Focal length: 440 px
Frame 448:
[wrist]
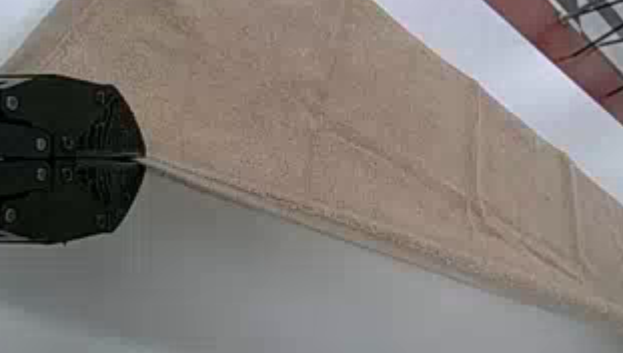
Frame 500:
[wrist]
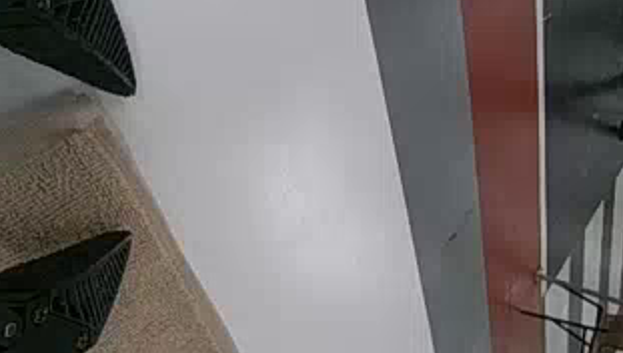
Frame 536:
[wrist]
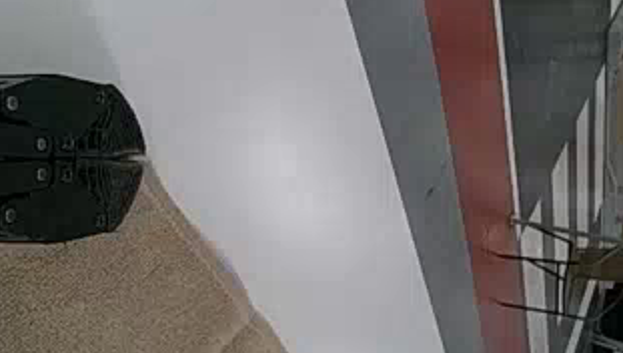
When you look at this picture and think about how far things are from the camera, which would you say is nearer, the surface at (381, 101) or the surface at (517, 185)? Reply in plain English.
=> The surface at (381, 101), it seems.
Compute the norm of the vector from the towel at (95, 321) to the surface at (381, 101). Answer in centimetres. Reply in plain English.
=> Roughly 173.2 cm in a straight line.
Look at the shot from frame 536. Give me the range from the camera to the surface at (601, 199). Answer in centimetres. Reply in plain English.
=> Somewhere near 633.1 cm.
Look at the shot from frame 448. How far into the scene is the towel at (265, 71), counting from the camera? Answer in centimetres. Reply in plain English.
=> It's 32.3 cm away.
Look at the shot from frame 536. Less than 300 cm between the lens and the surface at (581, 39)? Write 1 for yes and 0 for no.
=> 0
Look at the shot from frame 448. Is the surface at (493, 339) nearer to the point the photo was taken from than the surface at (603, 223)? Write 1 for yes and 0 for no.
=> 1
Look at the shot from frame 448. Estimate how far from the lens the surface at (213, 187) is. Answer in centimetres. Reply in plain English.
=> Around 26.7 cm.
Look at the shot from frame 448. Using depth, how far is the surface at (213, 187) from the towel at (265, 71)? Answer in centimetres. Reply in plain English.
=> About 10.6 cm, straight-line.
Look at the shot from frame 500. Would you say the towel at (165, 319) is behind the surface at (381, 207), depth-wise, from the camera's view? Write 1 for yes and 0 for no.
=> 0
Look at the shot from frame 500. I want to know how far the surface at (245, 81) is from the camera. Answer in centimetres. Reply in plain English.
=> Somewhere near 22.8 cm.
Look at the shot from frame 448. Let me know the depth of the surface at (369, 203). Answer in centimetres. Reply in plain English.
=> 34.7 cm.
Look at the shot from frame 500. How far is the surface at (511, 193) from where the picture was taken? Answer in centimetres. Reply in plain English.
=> Approximately 266.2 cm.
